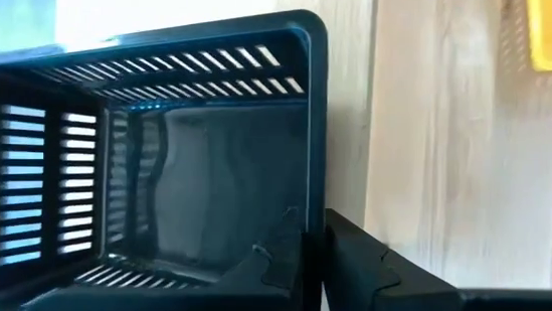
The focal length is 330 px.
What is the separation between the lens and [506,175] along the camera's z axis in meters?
0.234

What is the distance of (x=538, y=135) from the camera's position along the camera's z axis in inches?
8.94

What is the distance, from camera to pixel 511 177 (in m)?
0.233

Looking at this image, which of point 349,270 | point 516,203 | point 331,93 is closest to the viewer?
point 349,270

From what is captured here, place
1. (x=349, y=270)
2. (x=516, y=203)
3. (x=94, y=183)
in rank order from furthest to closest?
(x=516, y=203) → (x=94, y=183) → (x=349, y=270)

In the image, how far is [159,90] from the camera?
0.181 m

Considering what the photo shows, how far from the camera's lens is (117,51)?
13.0 centimetres

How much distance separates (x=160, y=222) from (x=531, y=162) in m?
0.263

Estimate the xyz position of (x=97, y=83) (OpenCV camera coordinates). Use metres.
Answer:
(-0.095, -0.038, 0.177)

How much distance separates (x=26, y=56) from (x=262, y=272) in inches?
6.03

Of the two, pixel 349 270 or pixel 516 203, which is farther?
pixel 516 203

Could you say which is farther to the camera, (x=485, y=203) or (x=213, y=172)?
(x=485, y=203)

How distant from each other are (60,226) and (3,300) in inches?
1.75

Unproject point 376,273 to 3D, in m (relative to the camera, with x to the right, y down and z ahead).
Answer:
(0.020, 0.023, 0.062)

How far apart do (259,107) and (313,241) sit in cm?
11.5

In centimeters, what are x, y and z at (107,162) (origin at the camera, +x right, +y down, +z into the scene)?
(-11.1, 0.5, 21.7)

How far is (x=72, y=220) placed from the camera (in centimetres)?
19.9

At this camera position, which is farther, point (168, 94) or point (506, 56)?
point (506, 56)

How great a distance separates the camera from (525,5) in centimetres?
23.4

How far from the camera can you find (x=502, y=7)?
0.240m

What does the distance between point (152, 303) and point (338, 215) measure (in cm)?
7.0

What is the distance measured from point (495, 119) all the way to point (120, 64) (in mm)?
251

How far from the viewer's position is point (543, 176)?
22.5cm
